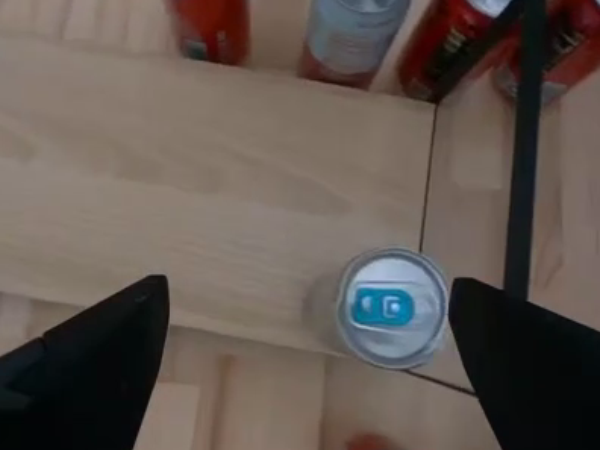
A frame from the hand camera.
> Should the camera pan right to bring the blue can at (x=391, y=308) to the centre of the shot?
Yes.
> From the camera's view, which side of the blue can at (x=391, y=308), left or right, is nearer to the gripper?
Left.
